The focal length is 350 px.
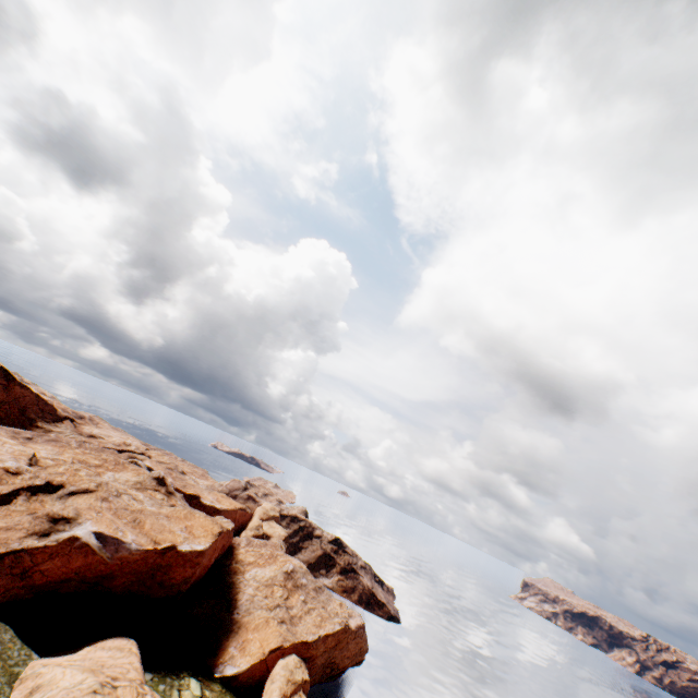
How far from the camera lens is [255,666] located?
37.7 metres

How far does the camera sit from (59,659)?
81.1 ft

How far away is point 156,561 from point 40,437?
32.4 m

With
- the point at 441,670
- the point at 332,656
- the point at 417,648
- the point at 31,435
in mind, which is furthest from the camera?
the point at 417,648

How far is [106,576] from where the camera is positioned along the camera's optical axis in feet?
111

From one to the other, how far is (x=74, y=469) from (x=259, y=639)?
30200 millimetres

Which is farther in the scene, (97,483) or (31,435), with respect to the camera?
(31,435)

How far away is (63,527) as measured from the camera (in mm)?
31438

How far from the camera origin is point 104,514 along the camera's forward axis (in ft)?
117

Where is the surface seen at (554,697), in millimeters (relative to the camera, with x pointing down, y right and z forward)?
(76630, 45211, 76750)

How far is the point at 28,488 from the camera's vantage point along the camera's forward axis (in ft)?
118

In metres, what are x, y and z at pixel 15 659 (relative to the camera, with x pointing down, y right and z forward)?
(20.84, -22.38, 23.44)

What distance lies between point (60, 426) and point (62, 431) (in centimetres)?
179

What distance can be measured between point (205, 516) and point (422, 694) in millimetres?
43895

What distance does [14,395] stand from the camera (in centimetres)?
6141

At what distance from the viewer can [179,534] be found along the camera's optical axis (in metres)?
42.5

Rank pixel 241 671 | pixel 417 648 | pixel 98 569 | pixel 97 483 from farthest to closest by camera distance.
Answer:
1. pixel 417 648
2. pixel 97 483
3. pixel 241 671
4. pixel 98 569

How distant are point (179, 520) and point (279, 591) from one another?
64.0ft

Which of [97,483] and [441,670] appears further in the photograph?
[441,670]

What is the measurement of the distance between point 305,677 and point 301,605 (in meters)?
12.6

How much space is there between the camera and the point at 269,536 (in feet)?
245

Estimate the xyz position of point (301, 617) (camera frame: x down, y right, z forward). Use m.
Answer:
(37.26, -6.58, 48.38)

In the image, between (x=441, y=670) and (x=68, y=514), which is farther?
(x=441, y=670)
